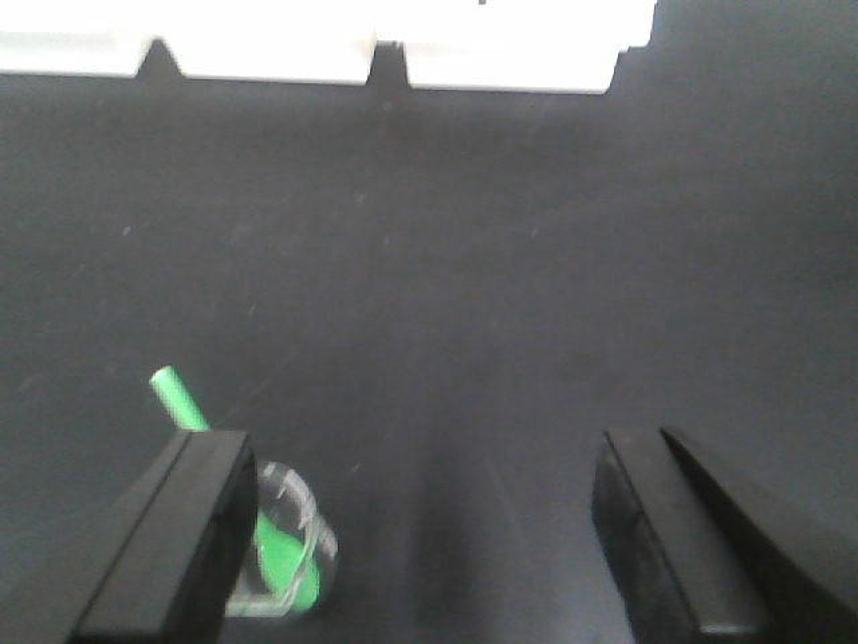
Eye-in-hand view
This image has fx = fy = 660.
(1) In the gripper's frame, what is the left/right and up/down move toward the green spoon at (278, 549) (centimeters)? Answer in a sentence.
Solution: It's 5.6 centimetres to the left and 10.8 centimetres down.
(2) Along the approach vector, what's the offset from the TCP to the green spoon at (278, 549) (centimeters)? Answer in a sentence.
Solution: I'd say 10.1 centimetres.
